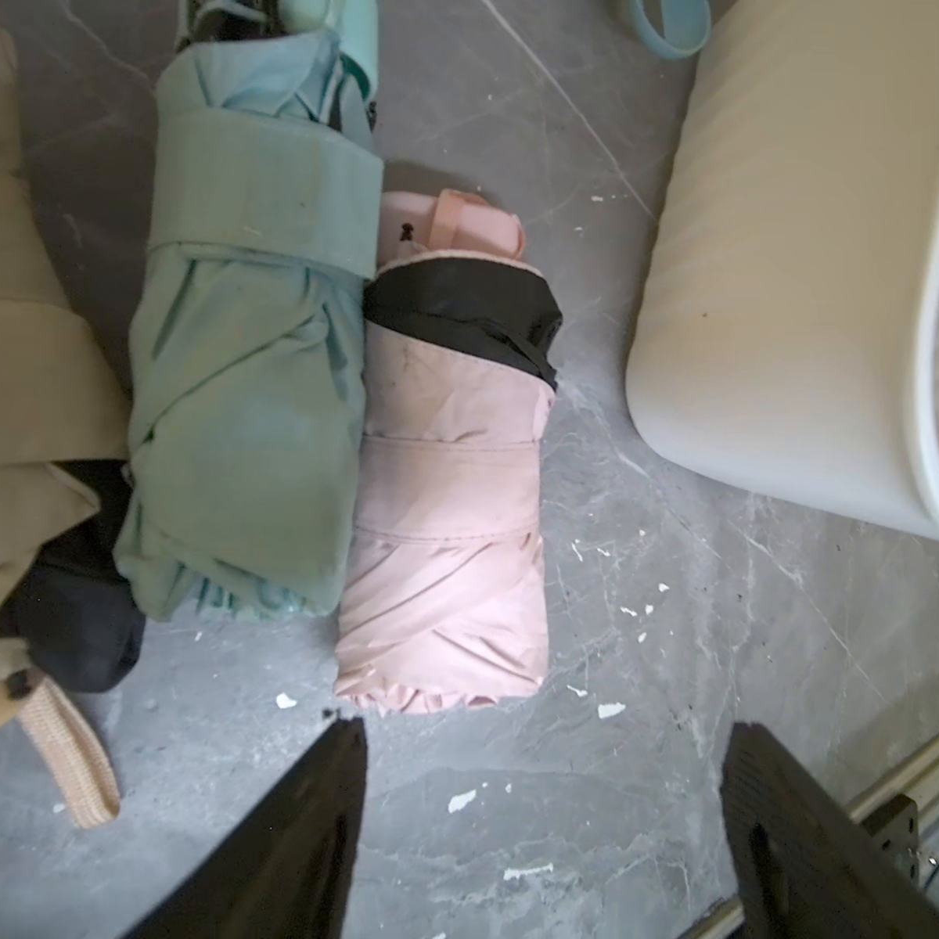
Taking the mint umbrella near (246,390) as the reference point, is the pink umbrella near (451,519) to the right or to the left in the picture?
right
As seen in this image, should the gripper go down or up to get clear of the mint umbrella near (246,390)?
down
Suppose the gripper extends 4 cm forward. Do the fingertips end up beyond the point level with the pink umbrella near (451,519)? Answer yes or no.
no
